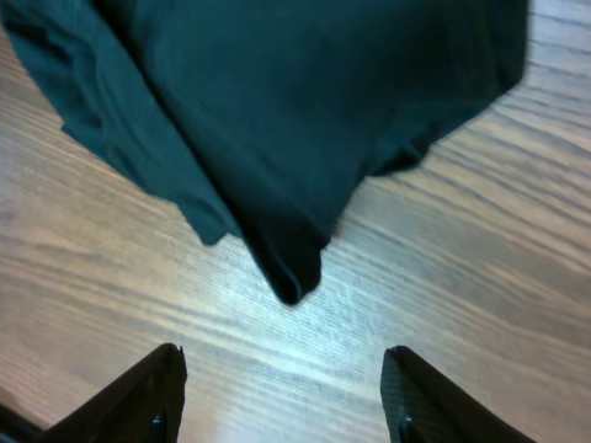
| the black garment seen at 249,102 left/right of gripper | left |
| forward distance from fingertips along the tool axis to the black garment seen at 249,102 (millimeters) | 131 |
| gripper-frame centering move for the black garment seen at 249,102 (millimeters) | left by 17; up by 42 |
